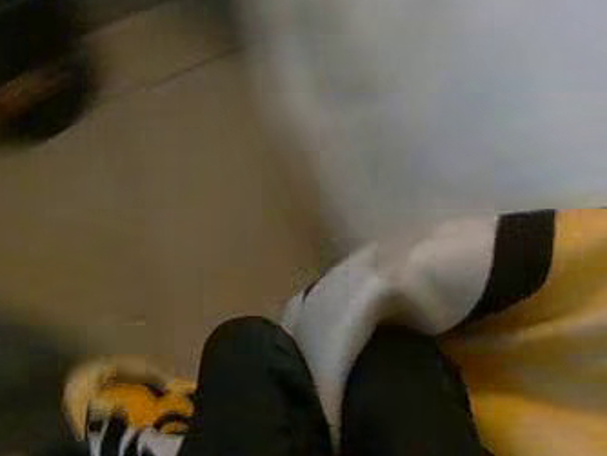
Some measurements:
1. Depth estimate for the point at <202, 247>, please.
0.887 m
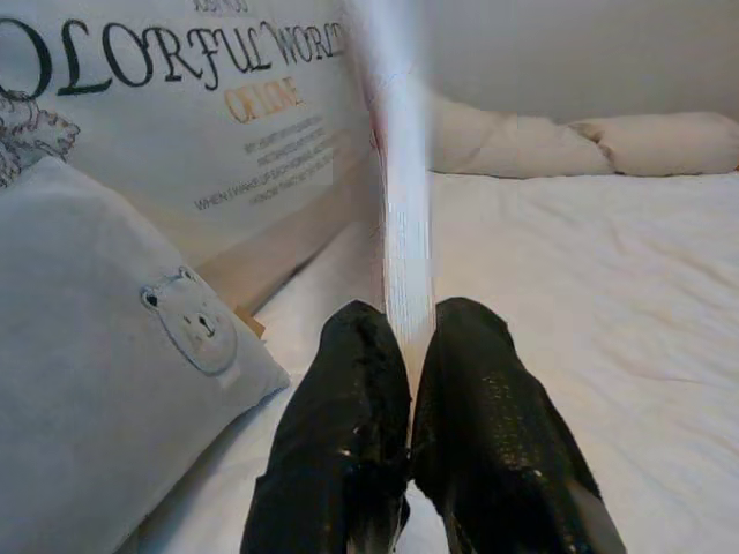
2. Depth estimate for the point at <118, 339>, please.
0.282 m
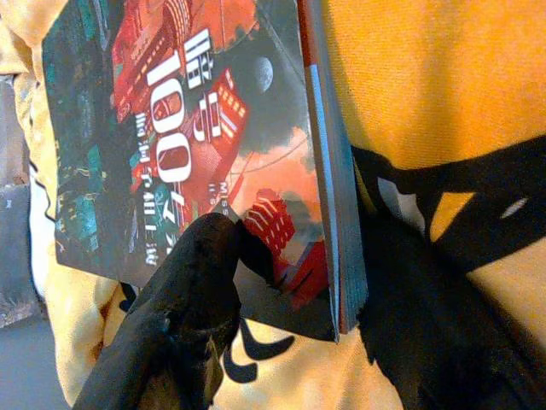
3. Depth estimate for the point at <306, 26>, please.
0.079 m
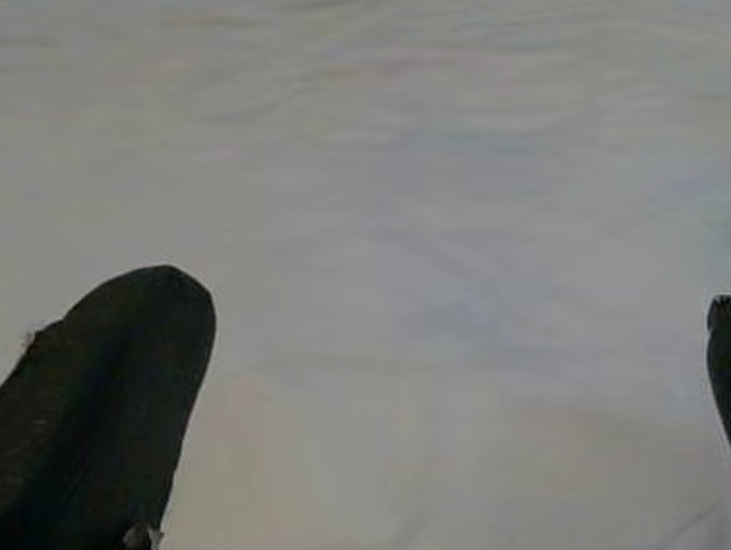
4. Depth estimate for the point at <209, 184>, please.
0.553 m
